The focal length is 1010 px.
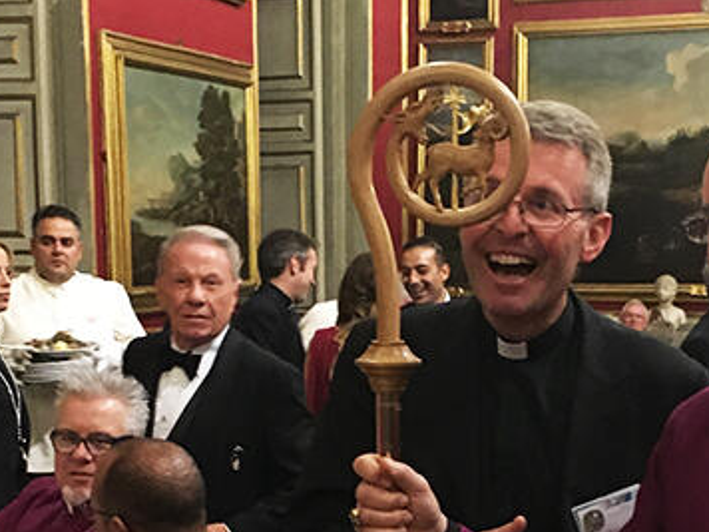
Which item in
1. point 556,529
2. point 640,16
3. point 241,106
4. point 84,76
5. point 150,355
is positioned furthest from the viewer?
point 640,16

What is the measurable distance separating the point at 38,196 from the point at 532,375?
4.58 m

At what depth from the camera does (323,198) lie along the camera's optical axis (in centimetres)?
963

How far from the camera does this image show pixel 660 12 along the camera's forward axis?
31.0ft

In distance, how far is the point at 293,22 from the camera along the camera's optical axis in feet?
31.8

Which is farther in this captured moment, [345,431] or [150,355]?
[150,355]

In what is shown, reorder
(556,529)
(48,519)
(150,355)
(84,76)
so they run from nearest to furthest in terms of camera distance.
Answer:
(556,529), (48,519), (150,355), (84,76)

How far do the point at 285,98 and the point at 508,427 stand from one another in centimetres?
782

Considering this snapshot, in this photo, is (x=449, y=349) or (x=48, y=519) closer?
(x=449, y=349)

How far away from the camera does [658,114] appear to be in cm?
954

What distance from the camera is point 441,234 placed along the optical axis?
1042cm

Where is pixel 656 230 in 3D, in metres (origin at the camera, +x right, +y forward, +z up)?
(2.90, 9.60, 0.35)

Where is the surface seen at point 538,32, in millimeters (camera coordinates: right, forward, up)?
(1827, 9779, 2310)

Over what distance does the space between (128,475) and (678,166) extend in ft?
26.2

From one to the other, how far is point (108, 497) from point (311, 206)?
711 cm

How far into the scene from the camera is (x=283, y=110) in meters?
9.72

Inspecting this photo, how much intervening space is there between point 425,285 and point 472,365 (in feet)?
9.80

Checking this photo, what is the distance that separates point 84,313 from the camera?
5366 mm

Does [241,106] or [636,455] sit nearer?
[636,455]

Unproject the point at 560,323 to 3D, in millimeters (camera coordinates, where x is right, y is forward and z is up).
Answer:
(451, 2208, -124)

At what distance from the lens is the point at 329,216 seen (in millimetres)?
9659

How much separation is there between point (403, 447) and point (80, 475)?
123 cm

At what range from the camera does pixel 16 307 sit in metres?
5.26
